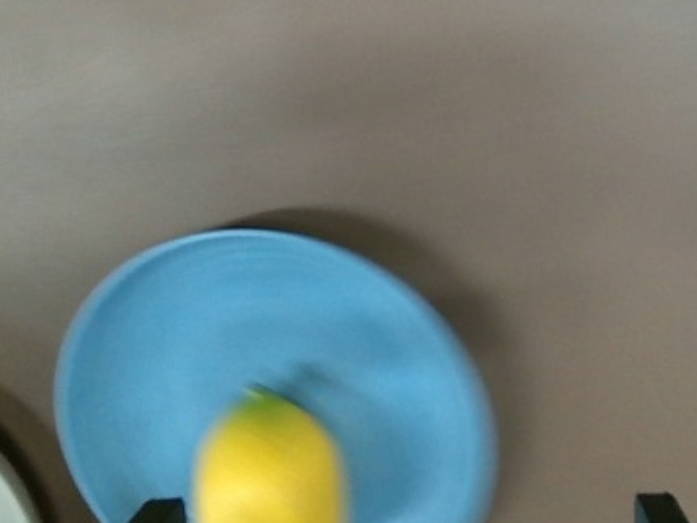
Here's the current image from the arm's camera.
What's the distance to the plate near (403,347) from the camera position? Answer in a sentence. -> The depth at the plate near (403,347) is 33.6 cm.
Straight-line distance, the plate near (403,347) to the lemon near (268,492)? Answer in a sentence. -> Between the plate near (403,347) and the lemon near (268,492), the distance is 8.1 cm.
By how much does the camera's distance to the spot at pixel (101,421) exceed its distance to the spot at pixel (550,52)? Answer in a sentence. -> Measured from the camera, the spot at pixel (101,421) sits behind the spot at pixel (550,52) by 8.2 cm.
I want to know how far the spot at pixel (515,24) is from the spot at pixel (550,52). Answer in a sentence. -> From the spot at pixel (515,24) to the spot at pixel (550,52) it is 1.8 cm.
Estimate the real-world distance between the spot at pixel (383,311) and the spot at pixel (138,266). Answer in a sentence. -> The straight-line distance between the spot at pixel (383,311) and the spot at pixel (138,266) is 10.5 cm.
